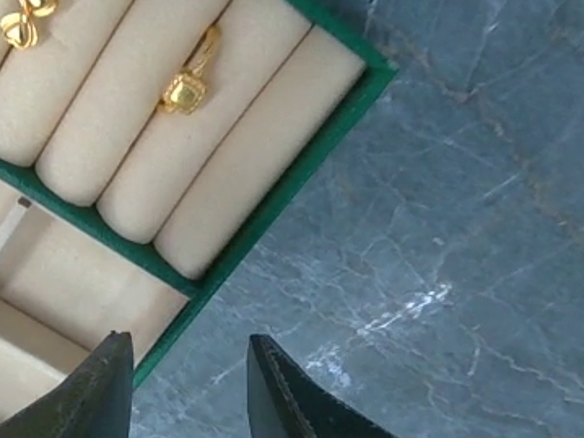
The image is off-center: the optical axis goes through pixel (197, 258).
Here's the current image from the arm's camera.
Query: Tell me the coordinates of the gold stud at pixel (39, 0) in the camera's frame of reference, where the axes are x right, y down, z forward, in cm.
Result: (-3.0, -5.0, 12.2)
